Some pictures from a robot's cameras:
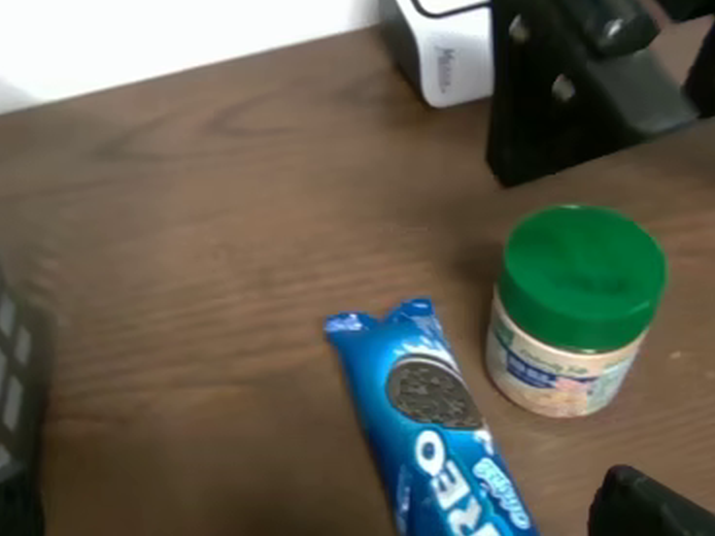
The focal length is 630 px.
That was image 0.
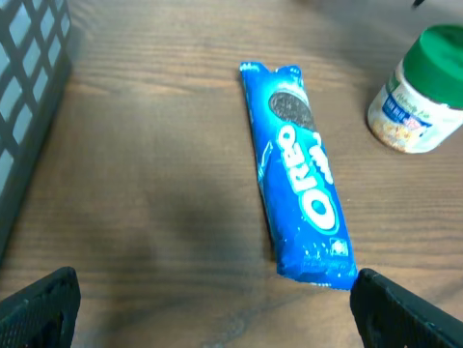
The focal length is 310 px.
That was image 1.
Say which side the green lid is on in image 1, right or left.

Right.

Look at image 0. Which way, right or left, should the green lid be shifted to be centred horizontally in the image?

Left.

